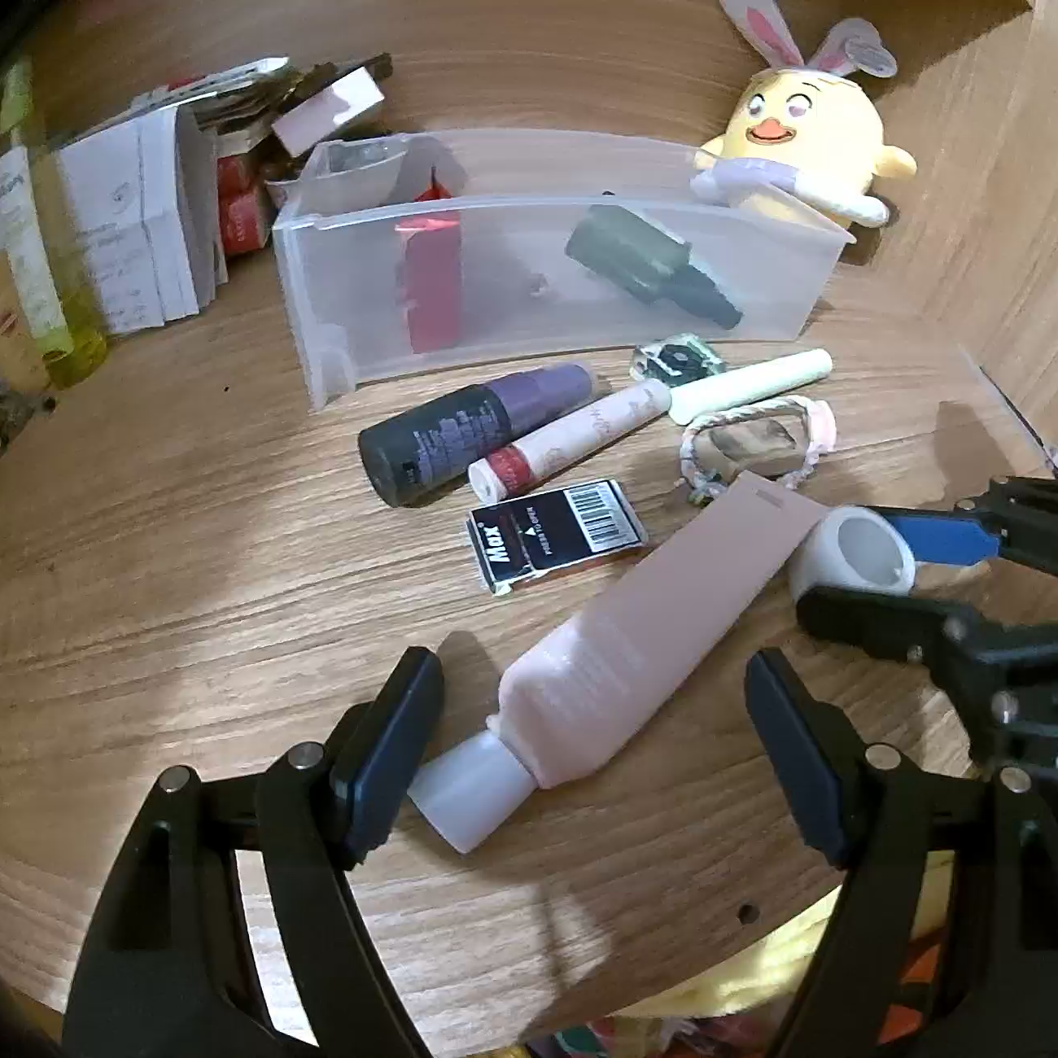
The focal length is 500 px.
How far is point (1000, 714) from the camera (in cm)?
7.4
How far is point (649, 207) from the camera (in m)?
0.160
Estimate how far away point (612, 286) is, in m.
0.190
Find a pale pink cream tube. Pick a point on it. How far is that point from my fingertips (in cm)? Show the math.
Where the fingertips would meet: at (595, 657), depth ≈ 13.1 cm
Pale pink cream tube: at (570, 703), depth ≈ 10.7 cm
Ahead = object depth − fingertip depth = 10.7 − 13.1 = -2.4 cm
Right of the fingertips ≈ -0.5 cm
Down from the fingertips ≈ 0.5 cm
Distance = √(ahead² + right² + down²) = √((-2.4)² + (-0.5)² + 0.5²) = 2.5 cm
